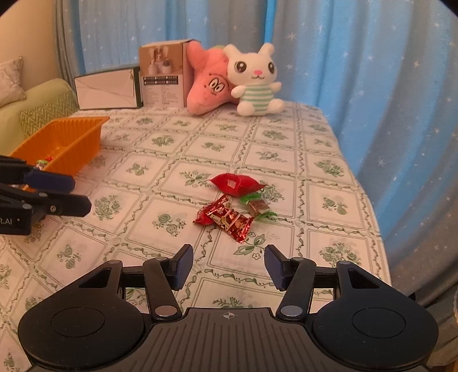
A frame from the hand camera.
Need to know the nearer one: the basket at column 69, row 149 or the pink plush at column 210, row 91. The basket.
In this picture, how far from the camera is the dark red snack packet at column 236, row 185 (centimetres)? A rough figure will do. Approx. 26 cm.
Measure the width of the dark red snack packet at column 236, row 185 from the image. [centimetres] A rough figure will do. Approx. 3 cm.
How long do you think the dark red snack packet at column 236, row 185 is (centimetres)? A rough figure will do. Approx. 6 cm.
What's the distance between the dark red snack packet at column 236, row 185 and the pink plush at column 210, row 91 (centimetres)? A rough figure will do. Approx. 32 cm.
